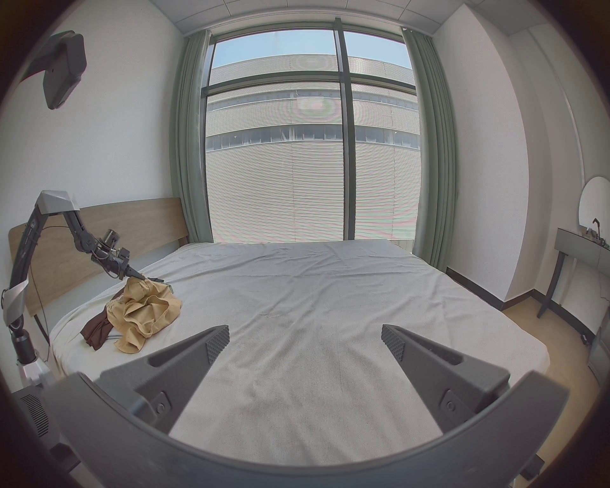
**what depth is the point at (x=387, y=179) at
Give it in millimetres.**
1362 millimetres

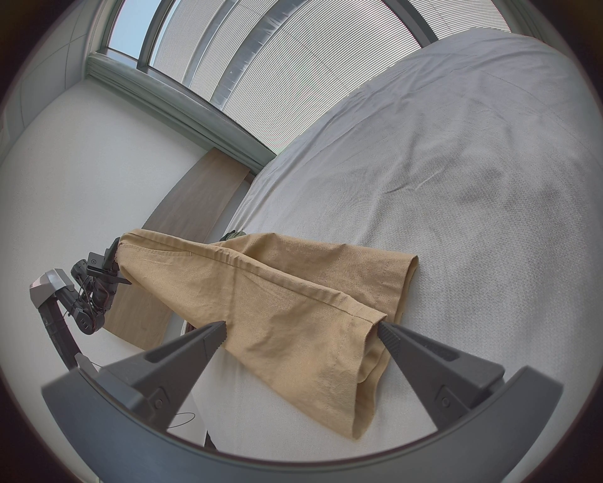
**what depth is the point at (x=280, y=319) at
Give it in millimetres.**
149 millimetres

